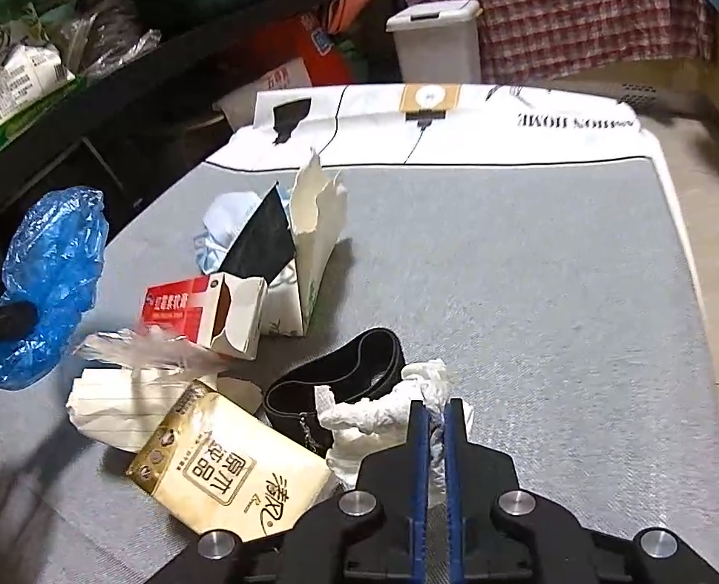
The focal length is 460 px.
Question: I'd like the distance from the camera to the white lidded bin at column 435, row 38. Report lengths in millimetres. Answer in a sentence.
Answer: The z-distance from the camera to the white lidded bin at column 435, row 38 is 896 mm.

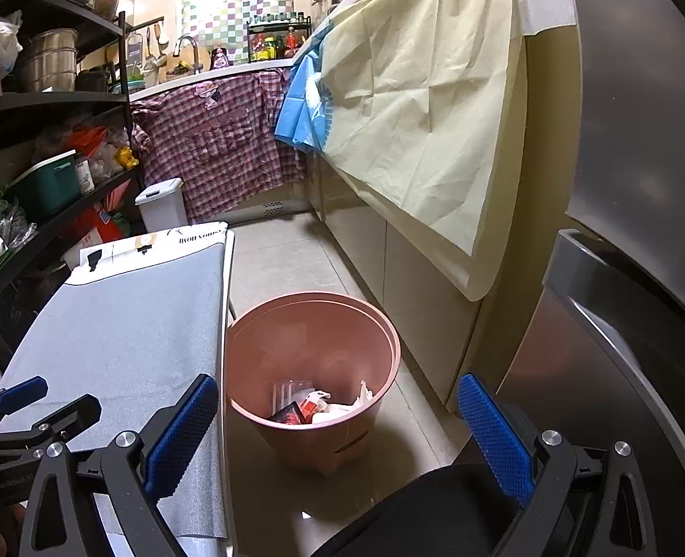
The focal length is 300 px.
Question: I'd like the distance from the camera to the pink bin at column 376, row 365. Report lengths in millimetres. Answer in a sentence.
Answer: The z-distance from the camera to the pink bin at column 376, row 365 is 450 mm.

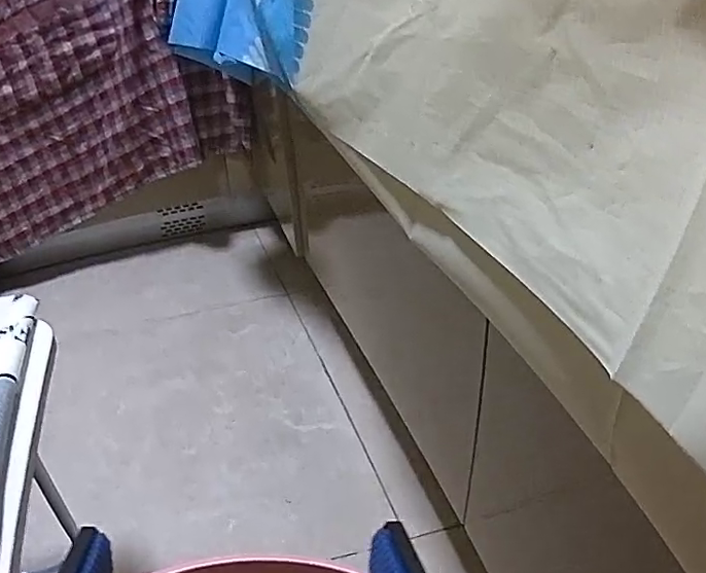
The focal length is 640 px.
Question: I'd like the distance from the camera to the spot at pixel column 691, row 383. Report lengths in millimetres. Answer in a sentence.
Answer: The z-distance from the camera to the spot at pixel column 691, row 383 is 142 mm.

